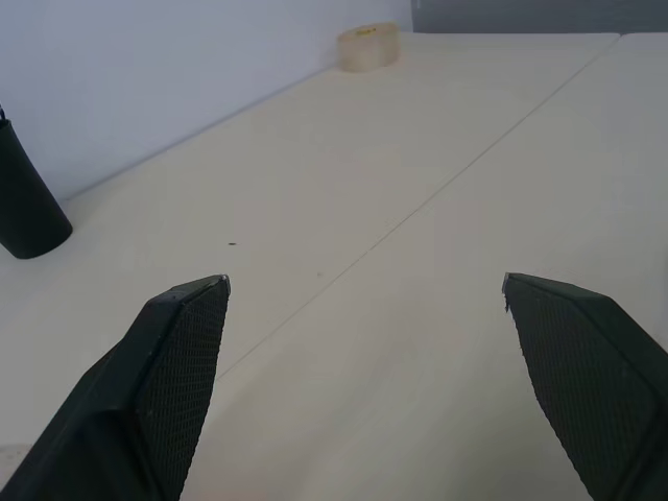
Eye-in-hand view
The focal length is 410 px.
Question: Can you estimate how far the surface at (x=93, y=185) is from the surface at (x=196, y=438)? No need to be exact. Tell me briefly.
Answer: Somewhere around 21 in.

Question: Camera-to-surface at (x=375, y=270) range? No need to be exact. Answer in a sentence.
Answer: The camera is 11 in from the surface at (x=375, y=270).

Question: How far away does the surface at (x=129, y=180) sit from the point where this was shot? No need to be exact. Tell me briefly.
Answer: 20 in or so.

Question: distance from camera to the surface at (x=93, y=185)? No need to be exact. Tell me briefly.
Answer: Around 20 in.

Question: distance camera the surface at (x=456, y=176)
No need to be exact. Tell me briefly.
Answer: Around 14 in.

Question: how far apart the surface at (x=129, y=180) and the surface at (x=31, y=209)
No need to be exact. Tell me briefly.
Answer: Around 5 in, point to point.

Question: What's the distance from my viewpoint to the surface at (x=196, y=438)? No need to be exact. Answer in a sentence.
Answer: I'd say 3 in.

Question: How far off is the surface at (x=31, y=209) from whoever took this picture? No need to be exact. Tell me briefly.
Answer: Somewhere near 16 in.

